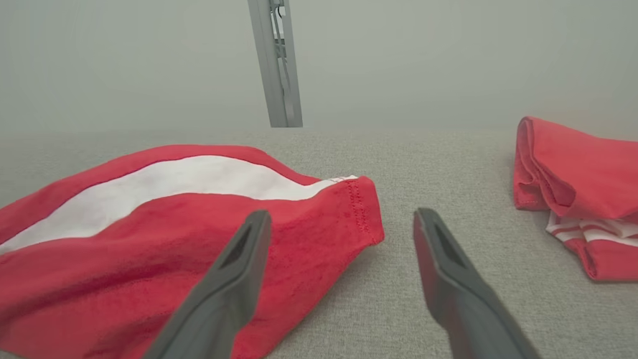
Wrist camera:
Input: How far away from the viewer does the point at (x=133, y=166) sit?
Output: 249 mm
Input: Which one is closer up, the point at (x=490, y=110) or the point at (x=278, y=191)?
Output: the point at (x=278, y=191)
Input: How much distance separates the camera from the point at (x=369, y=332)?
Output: 194 mm
